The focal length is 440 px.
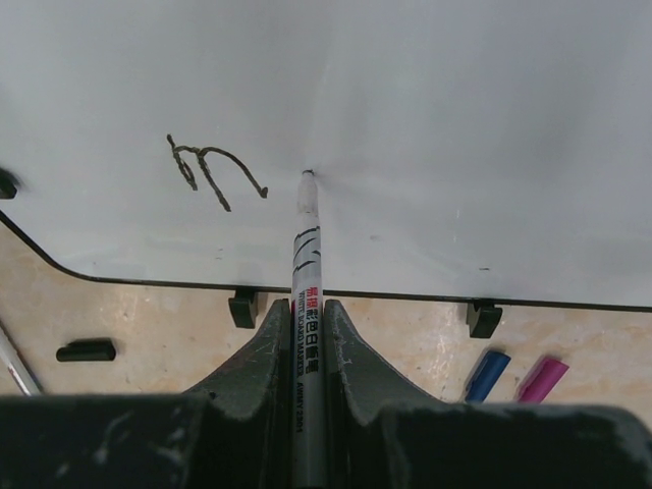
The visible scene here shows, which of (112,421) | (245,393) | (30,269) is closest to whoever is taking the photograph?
(112,421)

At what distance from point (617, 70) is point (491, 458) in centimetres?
14.8

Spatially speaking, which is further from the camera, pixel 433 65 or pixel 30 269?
pixel 30 269

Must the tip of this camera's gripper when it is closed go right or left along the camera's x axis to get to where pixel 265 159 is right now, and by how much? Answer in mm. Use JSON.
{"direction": "left", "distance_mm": 21}

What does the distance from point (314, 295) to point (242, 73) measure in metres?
0.078

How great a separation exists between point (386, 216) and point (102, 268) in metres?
0.184

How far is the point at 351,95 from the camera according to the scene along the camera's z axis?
15.2 cm

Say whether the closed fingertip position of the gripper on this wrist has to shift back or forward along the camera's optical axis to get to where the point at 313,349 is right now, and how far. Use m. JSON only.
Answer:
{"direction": "back", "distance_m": 0.044}

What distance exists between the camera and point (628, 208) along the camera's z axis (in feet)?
0.625

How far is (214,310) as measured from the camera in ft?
1.016

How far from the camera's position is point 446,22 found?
12.8 cm

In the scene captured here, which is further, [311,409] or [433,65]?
[433,65]

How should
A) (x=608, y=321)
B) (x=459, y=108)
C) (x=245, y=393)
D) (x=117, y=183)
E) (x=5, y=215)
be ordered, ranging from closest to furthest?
(x=245, y=393) → (x=459, y=108) → (x=117, y=183) → (x=5, y=215) → (x=608, y=321)

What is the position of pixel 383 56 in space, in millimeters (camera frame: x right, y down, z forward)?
(18, -59, 139)

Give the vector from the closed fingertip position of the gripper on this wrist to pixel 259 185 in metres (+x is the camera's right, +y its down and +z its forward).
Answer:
(-0.025, -0.048, 0.048)

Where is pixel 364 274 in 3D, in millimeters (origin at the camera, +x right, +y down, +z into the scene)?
(22, 17, 256)

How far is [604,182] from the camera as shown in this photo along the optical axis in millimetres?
179

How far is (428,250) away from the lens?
230 mm

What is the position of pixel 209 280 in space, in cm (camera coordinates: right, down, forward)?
(-7.4, 2.3, 27.8)

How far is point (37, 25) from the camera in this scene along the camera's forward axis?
14.0 centimetres

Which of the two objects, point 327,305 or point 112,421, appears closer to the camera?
point 112,421

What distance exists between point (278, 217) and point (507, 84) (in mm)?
117

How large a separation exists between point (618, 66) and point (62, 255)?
0.948 ft

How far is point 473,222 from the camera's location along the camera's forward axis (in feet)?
0.683

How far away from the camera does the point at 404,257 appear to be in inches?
9.35

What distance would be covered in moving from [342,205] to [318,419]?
0.126m

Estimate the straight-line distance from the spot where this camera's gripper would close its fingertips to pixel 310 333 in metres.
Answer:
0.037
